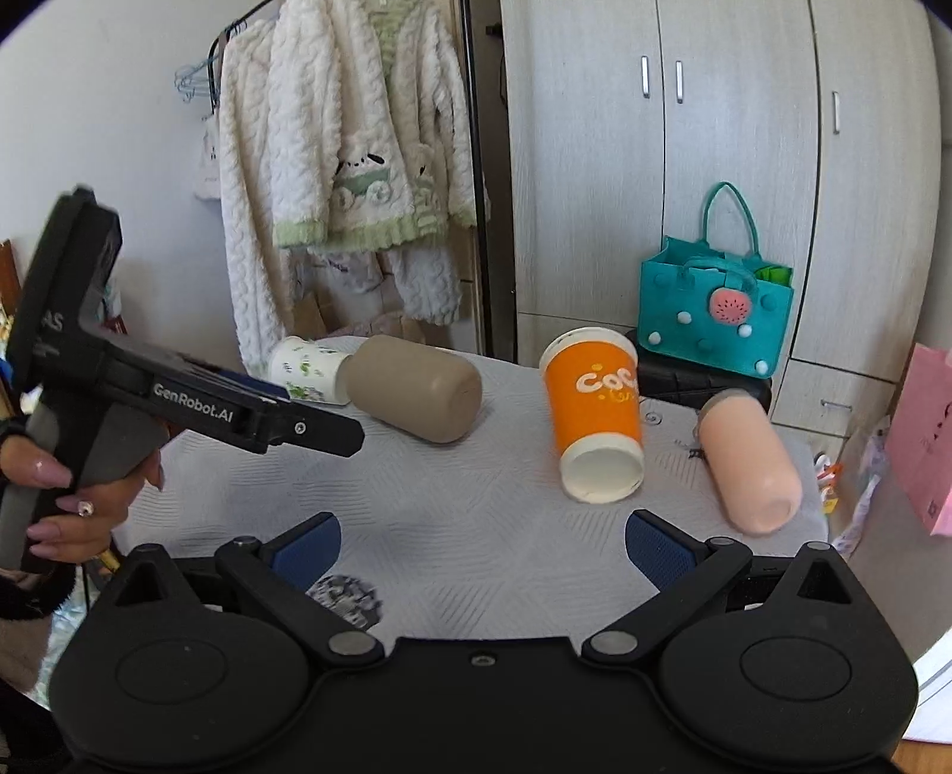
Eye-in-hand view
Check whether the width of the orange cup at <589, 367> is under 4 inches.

yes

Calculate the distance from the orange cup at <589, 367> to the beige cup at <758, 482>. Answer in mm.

The distance is about 156 millimetres.

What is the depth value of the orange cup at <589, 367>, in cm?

Around 33.7 centimetres.

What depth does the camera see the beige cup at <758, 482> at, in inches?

Depth: 9.9 inches.

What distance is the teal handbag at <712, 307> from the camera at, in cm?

It's roughly 69.0 centimetres from the lens.

